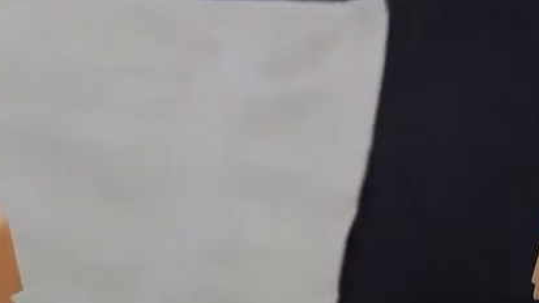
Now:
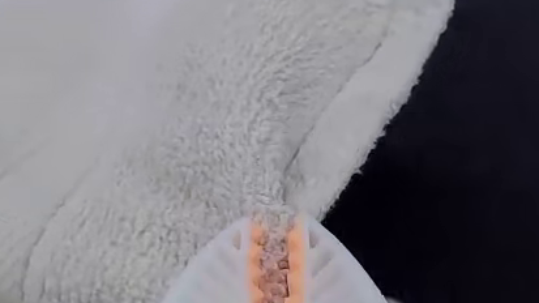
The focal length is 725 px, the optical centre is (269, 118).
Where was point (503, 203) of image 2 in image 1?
[409, 237]
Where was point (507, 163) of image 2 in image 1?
[408, 214]
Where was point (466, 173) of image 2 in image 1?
[383, 222]
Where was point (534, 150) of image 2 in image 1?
[425, 204]
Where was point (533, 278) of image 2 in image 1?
[436, 278]
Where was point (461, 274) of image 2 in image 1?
[389, 282]
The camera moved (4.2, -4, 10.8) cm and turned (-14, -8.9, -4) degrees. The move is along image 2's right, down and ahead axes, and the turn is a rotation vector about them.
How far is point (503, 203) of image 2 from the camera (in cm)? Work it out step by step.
Same point in image 1: (409, 237)
Lens distortion: too large to triangulate
Depth ≈ 18.8 cm
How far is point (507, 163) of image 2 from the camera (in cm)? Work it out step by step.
Same point in image 1: (408, 214)
Lens distortion: too large to triangulate
Depth ≈ 19.2 cm
